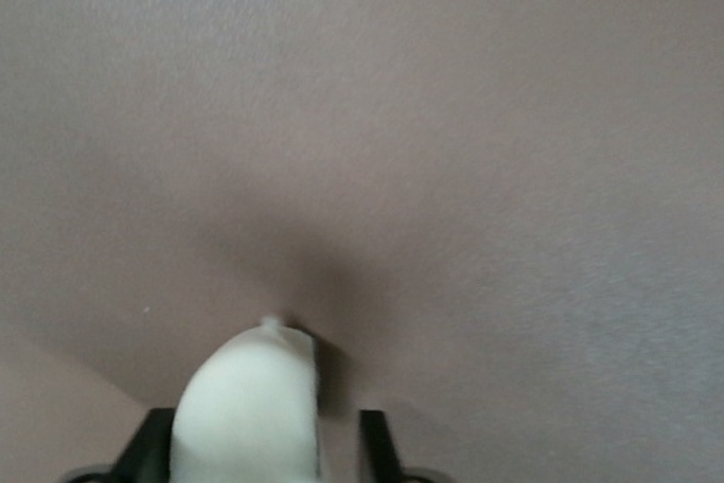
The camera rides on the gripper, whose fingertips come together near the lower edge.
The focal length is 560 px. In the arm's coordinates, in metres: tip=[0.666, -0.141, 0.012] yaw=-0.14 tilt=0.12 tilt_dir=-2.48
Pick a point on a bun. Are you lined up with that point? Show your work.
Bun: pixel (254, 466)
Spot straight below the gripper: (265, 459)
Error right in the image: about 0.003 m
Error up in the image: about 0.016 m
Image right, in the arm's axes = (cos(yaw), sin(yaw)) = (cos(-0.14), sin(-0.14)) = (0.990, -0.140)
Image up, in the arm's axes = (-sin(yaw), cos(yaw)) = (0.140, 0.990)
Move = error right * image right + error up * image up = 0.003 * (0.990, -0.140) + 0.016 * (0.140, 0.990) = (0.005, 0.015) m
Goal = tip + move = (0.666, -0.141) + (0.005, 0.015) = (0.671, -0.126) m
Length of the move = sqrt(0.005^2 + 0.015^2) = 0.016 m
Lined up (within 0.02 m)? 0.016 < 0.02, so yes
